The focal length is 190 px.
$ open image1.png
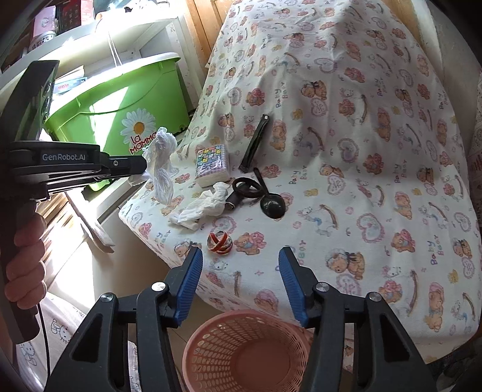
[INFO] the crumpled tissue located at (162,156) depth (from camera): 17.9 cm
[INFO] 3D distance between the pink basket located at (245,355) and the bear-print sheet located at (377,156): 57.0 cm
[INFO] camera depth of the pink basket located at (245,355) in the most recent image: 39.9 cm
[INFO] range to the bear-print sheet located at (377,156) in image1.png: 20.1 cm
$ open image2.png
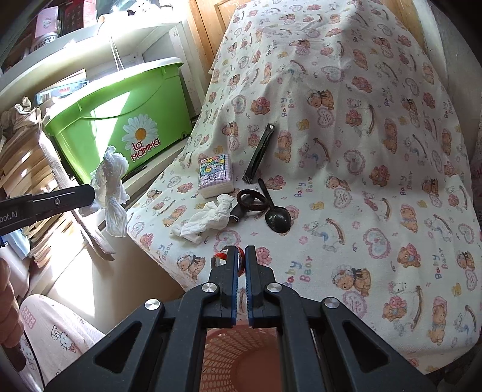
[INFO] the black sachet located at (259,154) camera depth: 28.1 cm
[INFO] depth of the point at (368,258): 14.3 cm
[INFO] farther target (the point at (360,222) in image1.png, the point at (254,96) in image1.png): the point at (254,96) in image1.png
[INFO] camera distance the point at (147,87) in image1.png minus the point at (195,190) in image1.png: 9.4 cm
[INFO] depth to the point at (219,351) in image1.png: 35.1 cm
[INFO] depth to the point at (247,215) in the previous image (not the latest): 22.5 cm
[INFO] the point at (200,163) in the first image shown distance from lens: 29.7 cm
